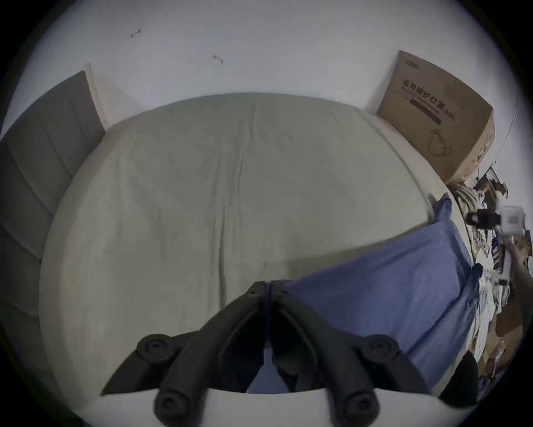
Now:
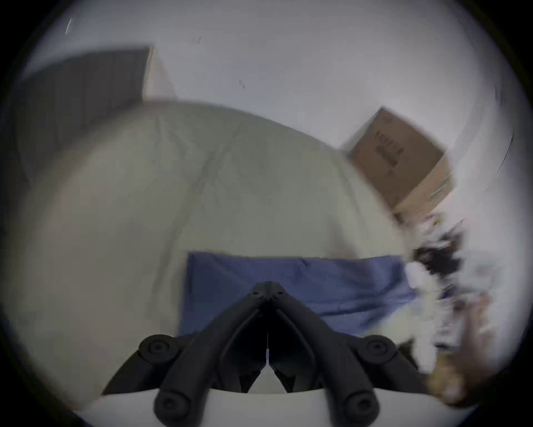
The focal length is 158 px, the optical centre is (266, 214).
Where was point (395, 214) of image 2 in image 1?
[448, 186]
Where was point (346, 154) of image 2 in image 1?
[376, 113]
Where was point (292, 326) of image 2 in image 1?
on the gripper
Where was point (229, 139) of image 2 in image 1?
[228, 157]
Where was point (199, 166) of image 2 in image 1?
[193, 263]
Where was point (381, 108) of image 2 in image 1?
[400, 51]
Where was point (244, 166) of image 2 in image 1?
[273, 222]
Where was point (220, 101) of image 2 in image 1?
[199, 94]
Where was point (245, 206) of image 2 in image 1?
hidden
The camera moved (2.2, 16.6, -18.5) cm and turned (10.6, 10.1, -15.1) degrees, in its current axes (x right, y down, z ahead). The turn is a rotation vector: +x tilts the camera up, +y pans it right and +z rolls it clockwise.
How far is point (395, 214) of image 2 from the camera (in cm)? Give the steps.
In image 1: (448, 186)
Lens distortion: too large to triangulate
Estimated depth ≈ 71.6 cm
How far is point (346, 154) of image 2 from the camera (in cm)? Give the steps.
In image 1: (376, 113)
Lens distortion: too large to triangulate
Estimated depth ≈ 107.4 cm
